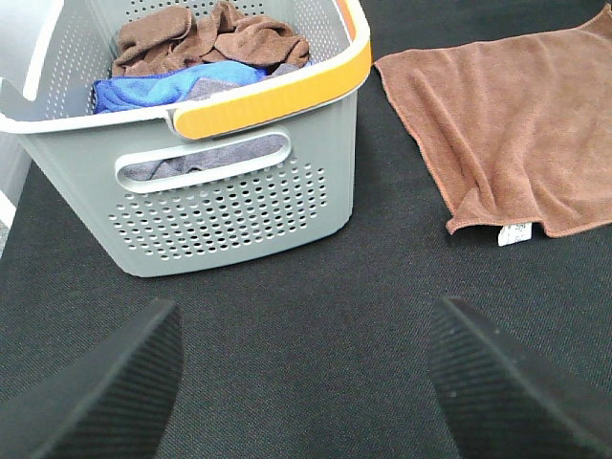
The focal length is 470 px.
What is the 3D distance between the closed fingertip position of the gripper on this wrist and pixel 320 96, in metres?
0.209

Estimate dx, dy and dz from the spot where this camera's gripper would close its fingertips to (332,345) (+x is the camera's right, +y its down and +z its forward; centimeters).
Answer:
(2.3, 7.8, 25.9)

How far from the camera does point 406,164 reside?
50.2cm

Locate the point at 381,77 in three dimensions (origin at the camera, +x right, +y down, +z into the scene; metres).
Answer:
(0.098, -0.167, 0.603)

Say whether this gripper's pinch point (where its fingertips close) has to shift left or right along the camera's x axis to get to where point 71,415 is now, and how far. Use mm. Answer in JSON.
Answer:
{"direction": "left", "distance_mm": 34}

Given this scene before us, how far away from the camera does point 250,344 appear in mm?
386

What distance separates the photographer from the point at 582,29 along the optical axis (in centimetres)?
63.4

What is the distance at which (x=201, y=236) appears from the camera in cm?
38.9

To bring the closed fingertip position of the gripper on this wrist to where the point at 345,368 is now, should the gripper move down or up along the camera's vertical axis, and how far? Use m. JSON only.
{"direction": "down", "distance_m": 0.092}

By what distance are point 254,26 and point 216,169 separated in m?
0.306

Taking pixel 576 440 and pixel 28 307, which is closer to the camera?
pixel 576 440

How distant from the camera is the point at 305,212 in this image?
403 mm

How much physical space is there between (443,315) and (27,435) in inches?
3.32

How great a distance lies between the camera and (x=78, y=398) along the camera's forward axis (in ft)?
0.244

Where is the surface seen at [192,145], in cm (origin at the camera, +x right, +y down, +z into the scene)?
(-7.2, -4.1, 30.6)

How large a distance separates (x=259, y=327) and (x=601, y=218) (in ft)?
1.061

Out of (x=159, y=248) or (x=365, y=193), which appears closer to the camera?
(x=159, y=248)

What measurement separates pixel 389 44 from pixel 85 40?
1.257ft

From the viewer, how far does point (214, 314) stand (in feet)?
1.337

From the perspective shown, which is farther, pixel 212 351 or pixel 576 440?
pixel 212 351

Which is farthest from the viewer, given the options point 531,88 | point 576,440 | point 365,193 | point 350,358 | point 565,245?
point 531,88

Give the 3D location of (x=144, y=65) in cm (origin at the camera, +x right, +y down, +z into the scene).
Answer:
(-18.9, -17.0, 56.3)

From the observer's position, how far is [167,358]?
109 millimetres

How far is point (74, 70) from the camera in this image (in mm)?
485

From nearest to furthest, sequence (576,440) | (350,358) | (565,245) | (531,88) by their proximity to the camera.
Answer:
(576,440), (350,358), (565,245), (531,88)

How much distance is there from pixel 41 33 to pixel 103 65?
0.418 ft

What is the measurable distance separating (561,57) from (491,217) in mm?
303
